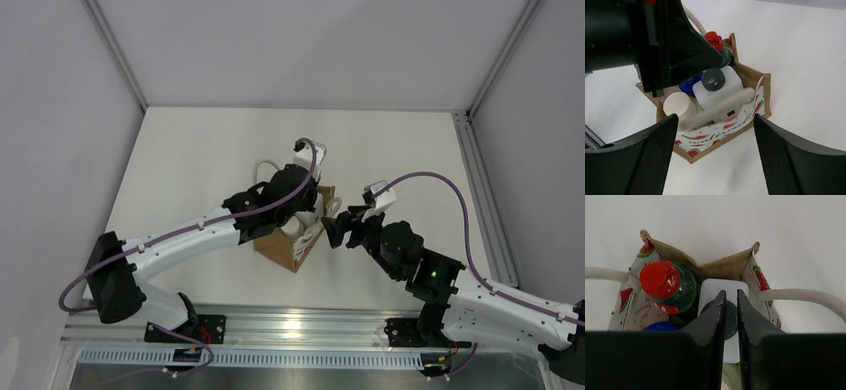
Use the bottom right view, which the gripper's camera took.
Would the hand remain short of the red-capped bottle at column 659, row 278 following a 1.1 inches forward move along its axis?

no

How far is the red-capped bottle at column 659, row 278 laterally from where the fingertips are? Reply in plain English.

Something like 2.1 inches to the left.

